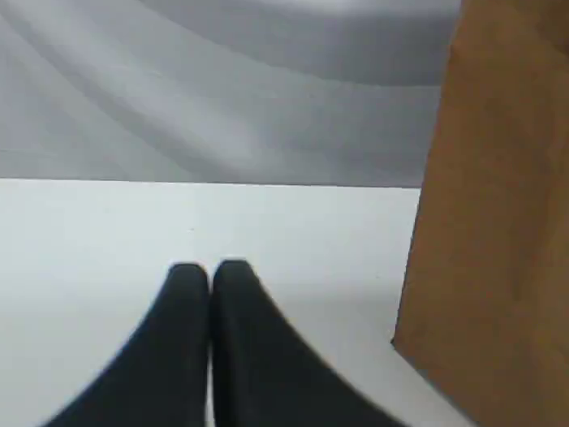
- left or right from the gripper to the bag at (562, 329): right
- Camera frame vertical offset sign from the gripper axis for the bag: down
